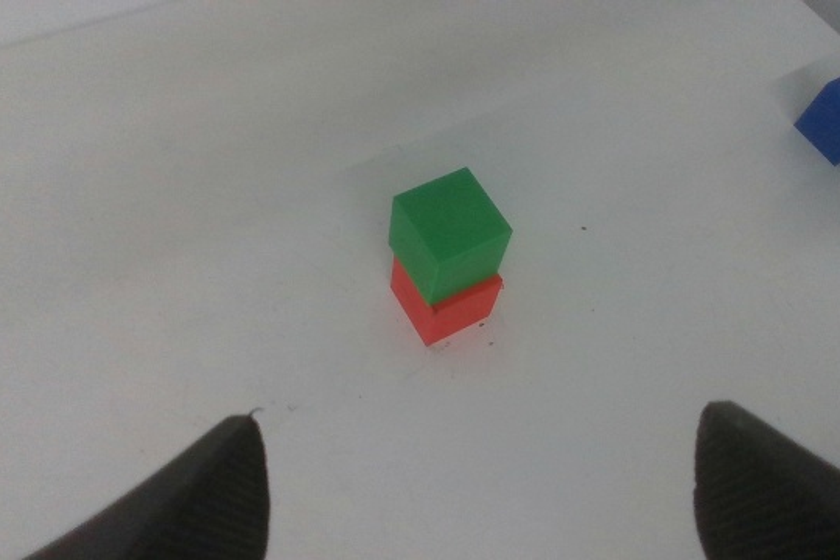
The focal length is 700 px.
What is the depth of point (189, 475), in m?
0.093
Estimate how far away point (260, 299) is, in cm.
45.7
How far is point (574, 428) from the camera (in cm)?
44.0
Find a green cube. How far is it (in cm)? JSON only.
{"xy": [448, 234], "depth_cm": 38.0}
